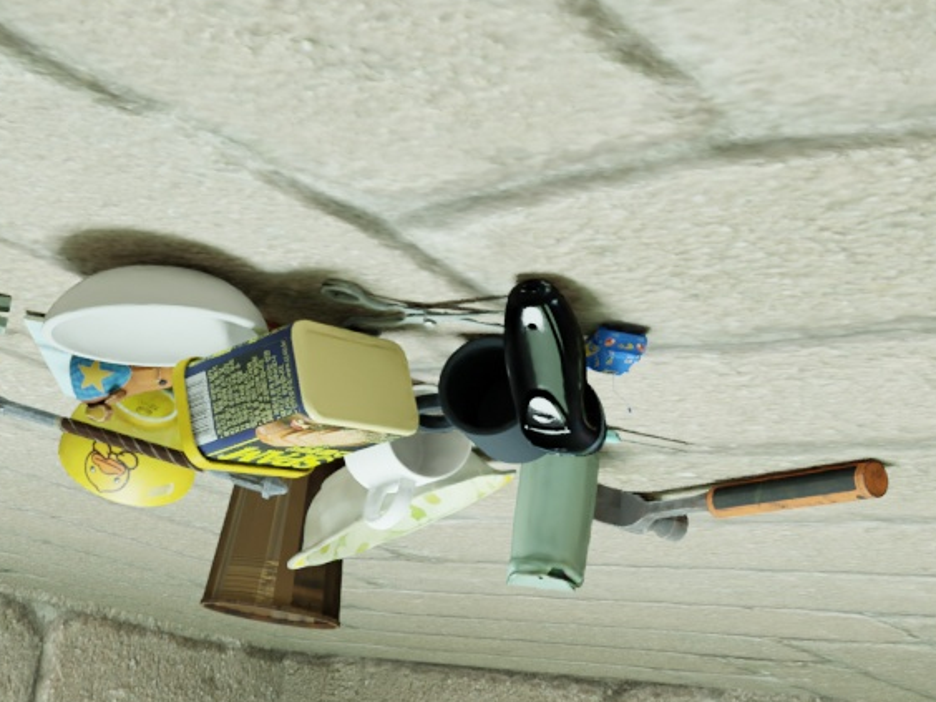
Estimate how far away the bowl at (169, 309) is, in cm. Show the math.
Edges: (43, 319), (265, 319)
Physical size ≈ 14.7 cm
Size in pixels = 265 − 43 = 222 px
Focal length ≈ 1520 px
Distance = focal length × physical size / size in pixels = 1520 × 14.7 / 222 = 100.6 cm
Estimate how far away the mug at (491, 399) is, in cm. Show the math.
Edges: (470, 338), (518, 463)
Physical size ≈ 9.3 cm
Size in pixels = √((518 − 470)² + (463 − 338)²) = 134 px
Distance = focal length × physical size / size in pixels = 1520 × 9.3 / 134 = 105.5 cm
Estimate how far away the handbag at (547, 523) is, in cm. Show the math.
Edges: (560, 454), (546, 589)
Physical size ≈ 11.5 cm
Size in pixels = √((560 − 546)² + (589 − 454)²) = 136 px
Distance = focal length × physical size / size in pixels = 1520 × 11.5 / 136 = 128.5 cm
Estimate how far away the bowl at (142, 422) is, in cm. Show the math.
Edges: (65, 472), (196, 472)
Physical size ≈ 10.8 cm
Size in pixels = 196 − 65 = 131 px
Distance = focal length × physical size / size in pixels = 1520 × 10.8 / 131 = 125.3 cm
